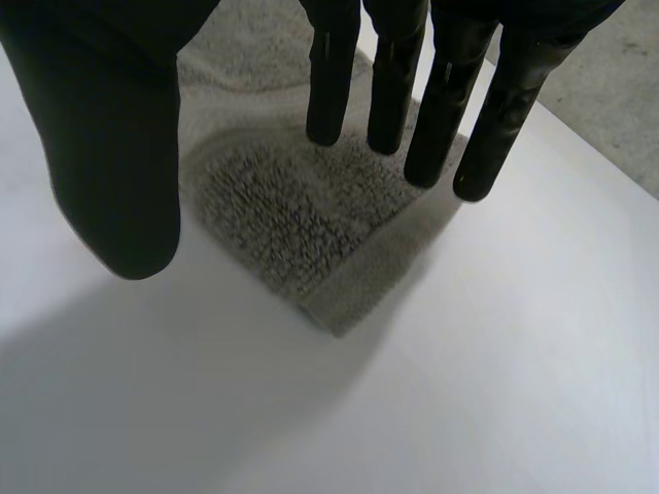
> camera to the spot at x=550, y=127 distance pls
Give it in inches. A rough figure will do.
Estimated at 19in.
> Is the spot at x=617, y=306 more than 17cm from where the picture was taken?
yes
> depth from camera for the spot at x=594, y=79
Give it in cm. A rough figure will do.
52cm from the camera.
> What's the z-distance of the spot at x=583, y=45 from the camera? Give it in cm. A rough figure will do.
It's about 51cm away.
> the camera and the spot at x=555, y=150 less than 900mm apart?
yes
